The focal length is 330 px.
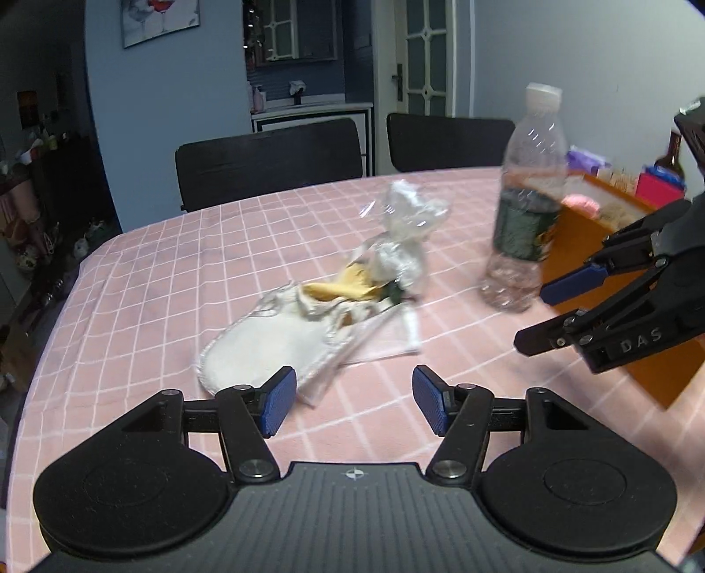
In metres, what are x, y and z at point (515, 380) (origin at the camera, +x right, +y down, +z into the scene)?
(0.131, 0.071, 0.240)

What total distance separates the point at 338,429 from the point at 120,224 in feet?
6.489

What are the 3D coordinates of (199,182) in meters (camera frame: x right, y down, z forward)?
(-0.314, -0.223, 0.586)

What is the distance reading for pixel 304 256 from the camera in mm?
407

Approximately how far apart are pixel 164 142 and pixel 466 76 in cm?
152.1

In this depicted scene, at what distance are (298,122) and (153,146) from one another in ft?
2.799

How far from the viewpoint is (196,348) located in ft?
0.921

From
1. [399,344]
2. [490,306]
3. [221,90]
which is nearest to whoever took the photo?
[399,344]

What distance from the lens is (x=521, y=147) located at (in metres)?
0.228

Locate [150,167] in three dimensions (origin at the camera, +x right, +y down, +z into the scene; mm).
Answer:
(-1125, -693, 1466)

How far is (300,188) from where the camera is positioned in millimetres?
617

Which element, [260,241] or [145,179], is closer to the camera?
[260,241]

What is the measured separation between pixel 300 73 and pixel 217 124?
85.8 cm

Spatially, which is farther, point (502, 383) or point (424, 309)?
point (424, 309)

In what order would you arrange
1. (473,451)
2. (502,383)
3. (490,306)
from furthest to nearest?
(490,306) → (502,383) → (473,451)

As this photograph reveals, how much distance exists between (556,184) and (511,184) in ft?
0.138

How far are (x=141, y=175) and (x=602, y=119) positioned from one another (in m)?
2.068

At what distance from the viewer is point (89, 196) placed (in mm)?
2226

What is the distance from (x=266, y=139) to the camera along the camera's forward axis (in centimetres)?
61.9

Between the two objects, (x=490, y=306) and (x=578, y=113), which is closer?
(x=490, y=306)

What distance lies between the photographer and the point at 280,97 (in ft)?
6.495

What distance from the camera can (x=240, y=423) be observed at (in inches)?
2.95

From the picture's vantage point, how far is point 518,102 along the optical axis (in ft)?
2.960
